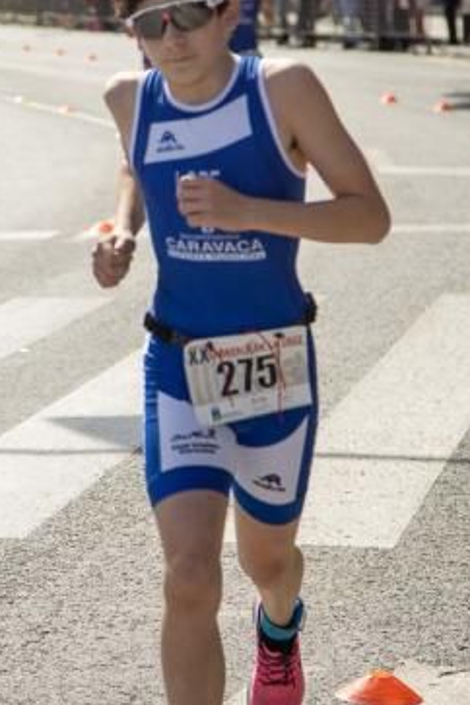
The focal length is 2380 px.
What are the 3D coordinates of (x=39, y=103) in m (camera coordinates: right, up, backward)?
(-2.32, 2.96, -28.19)

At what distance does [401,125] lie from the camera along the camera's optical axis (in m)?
23.4

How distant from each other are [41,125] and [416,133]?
173 inches

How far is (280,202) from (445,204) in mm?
11651

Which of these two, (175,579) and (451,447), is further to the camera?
(451,447)

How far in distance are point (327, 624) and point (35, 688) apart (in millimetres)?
946

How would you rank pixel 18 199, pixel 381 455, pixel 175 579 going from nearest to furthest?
pixel 175 579
pixel 381 455
pixel 18 199

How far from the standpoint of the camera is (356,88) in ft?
95.6

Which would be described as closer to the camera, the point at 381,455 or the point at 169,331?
the point at 169,331

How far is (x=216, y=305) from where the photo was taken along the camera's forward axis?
4825 millimetres

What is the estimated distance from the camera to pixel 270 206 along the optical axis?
15.5ft

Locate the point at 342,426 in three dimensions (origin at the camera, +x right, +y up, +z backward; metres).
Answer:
(0.40, -0.28, -8.96)

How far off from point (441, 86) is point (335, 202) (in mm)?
25273

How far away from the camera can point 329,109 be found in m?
4.85

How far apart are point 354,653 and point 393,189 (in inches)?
451

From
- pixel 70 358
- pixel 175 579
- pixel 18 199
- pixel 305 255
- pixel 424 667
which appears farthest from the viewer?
pixel 18 199

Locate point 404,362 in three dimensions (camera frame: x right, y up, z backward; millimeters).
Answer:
(729, -41, -10237)

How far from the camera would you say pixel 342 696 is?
5.69 m

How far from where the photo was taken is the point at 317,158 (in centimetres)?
485

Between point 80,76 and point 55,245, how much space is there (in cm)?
1949

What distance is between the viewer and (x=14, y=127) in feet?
81.0

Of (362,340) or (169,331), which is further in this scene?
(362,340)

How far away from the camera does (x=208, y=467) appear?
4.78 m
